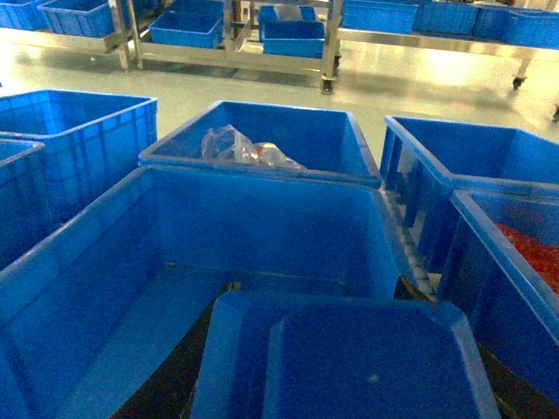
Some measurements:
Need the closer of the surface at (443,244) and the surface at (371,191) to the camera.

Pretty sure it's the surface at (371,191).

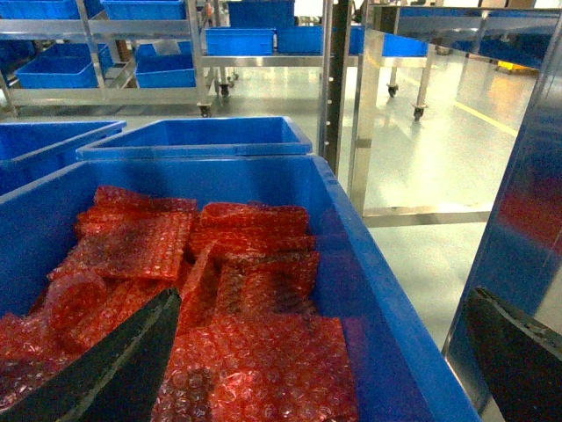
Need the closer of the surface at (309,159) and the surface at (390,287) to the camera.

Pretty sure it's the surface at (390,287).

